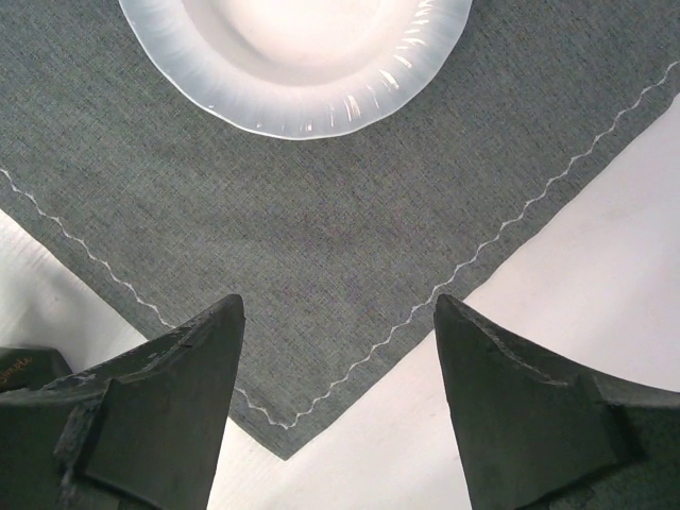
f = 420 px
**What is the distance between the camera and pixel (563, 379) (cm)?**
Depth: 7.5 cm.

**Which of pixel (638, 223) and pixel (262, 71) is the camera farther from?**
Pixel (638, 223), I'd say.

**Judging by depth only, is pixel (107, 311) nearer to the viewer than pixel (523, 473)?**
Nope.

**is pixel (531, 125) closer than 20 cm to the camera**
Nope.

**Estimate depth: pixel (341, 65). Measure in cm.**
About 26.4 cm from the camera.

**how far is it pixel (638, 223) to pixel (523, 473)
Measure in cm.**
Just about 31.0 cm.

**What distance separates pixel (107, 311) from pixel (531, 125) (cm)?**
Roughly 33.7 cm.

